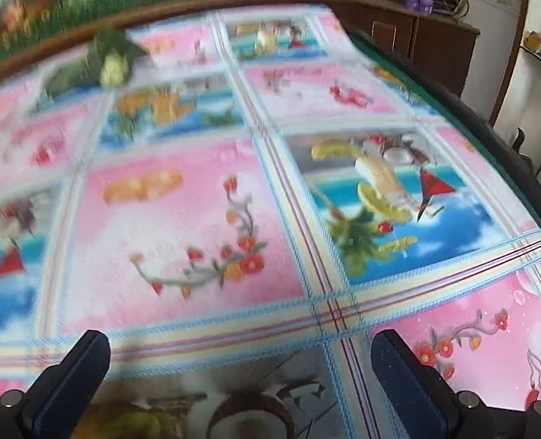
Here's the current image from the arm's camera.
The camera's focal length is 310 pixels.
Depth check: is point (105,387) in front of point (51,108) from the camera's point of view?
(1) Yes
(2) No
1
Depth check: is point (141,425) in front of point (214,23) from the camera's point of view?
(1) No
(2) Yes
2
Depth check: is point (218,436) in front of point (18,179) from the camera's point of view?
(1) Yes
(2) No
1
Estimate, in the real 3D scene, the distance from point (214,23) to point (51,108).
(1) 26cm
(2) 16cm
(3) 65cm
(4) 41cm
1
I want to know how far point (457,102) is from the camera.
(1) 17cm
(2) 41cm
(3) 27cm
(4) 64cm
3
How much distance lies between point (18,179) and point (457,102), point to point?
(1) 64cm
(2) 29cm
(3) 96cm
(4) 43cm
4
